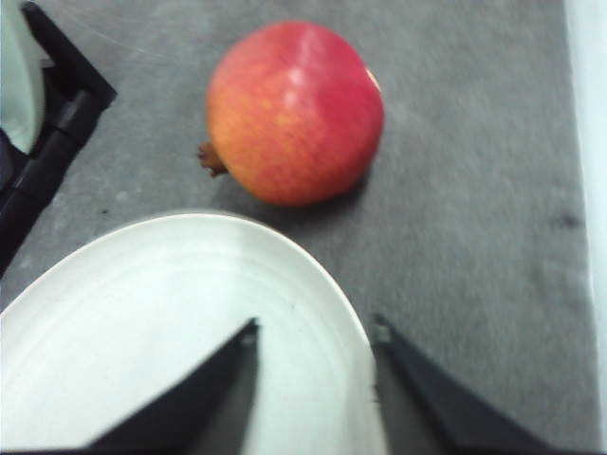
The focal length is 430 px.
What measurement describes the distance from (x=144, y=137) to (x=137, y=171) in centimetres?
3.1

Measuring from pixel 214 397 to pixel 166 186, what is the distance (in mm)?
198

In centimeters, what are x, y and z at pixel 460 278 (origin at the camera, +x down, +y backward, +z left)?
(2.2, -18.2, -6.1)

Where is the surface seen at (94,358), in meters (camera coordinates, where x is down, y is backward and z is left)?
(0.066, -0.217, 0.111)

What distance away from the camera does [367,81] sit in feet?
0.62

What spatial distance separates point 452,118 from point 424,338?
0.12 m

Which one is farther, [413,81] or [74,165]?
[74,165]

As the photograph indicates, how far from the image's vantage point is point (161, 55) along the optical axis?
35.3 centimetres

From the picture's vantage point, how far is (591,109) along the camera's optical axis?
0.21 meters

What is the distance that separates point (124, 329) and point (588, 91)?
0.26 m

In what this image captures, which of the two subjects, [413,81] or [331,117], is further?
[413,81]

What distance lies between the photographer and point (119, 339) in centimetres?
21.8

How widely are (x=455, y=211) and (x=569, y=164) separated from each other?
5.4cm

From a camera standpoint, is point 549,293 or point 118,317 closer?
point 549,293

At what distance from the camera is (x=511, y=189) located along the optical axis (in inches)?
7.75

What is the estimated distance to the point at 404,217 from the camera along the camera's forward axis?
20.4cm

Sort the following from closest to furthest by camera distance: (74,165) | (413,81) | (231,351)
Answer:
(231,351), (413,81), (74,165)

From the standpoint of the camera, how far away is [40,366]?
0.21 metres

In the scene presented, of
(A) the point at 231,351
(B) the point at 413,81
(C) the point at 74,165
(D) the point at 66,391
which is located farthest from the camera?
(C) the point at 74,165

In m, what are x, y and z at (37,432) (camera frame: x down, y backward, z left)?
(0.098, -0.205, 0.133)

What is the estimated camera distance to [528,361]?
159mm

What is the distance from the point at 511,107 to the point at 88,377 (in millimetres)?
250

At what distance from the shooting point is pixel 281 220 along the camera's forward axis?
227 mm
